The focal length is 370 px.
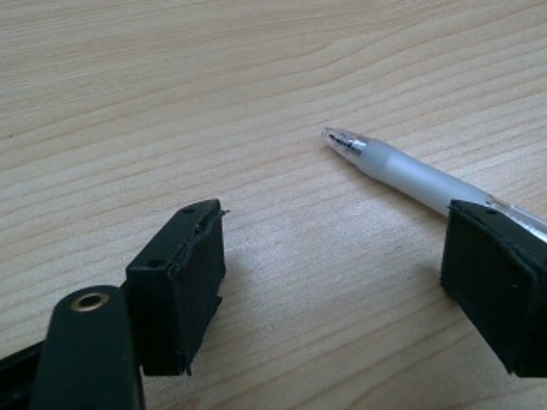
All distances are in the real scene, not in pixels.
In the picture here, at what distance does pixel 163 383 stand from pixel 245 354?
21 mm

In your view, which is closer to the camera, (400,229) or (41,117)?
(400,229)

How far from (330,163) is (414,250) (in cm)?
4.0

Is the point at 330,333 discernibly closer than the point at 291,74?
Yes

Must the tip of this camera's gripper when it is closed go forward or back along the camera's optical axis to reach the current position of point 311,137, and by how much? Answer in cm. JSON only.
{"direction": "forward", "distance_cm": 1.9}

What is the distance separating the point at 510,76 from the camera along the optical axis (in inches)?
5.60

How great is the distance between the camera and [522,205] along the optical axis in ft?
0.372

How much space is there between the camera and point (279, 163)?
12.7 centimetres

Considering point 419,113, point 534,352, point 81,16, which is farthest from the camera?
point 81,16

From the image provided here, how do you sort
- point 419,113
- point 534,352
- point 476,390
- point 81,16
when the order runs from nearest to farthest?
point 534,352, point 476,390, point 419,113, point 81,16

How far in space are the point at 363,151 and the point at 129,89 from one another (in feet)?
0.311

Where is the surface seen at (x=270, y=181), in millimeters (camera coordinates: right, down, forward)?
(-1, -8, 123)

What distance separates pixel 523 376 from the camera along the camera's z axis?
2.55 inches

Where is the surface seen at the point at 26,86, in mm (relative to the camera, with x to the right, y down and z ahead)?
(-97, -47, 152)

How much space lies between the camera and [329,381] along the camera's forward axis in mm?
92

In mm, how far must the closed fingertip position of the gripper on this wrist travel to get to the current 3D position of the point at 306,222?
7

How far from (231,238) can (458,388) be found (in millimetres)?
73

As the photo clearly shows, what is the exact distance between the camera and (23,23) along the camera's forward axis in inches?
6.82

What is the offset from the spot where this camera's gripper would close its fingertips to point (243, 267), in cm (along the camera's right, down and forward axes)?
(-2.6, 1.1, -0.4)

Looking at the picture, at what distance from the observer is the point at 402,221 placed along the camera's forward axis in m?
0.113

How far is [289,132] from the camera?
0.133 m

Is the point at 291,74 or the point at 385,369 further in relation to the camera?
the point at 291,74

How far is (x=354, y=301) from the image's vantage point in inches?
4.02

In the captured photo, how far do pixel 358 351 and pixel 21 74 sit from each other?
0.165 m

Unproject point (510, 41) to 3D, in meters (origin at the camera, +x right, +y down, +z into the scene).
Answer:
(0.102, -0.070, 0.152)

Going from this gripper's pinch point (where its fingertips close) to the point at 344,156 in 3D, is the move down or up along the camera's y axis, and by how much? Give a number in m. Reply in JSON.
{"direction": "up", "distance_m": 0.024}

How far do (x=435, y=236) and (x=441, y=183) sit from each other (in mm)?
16
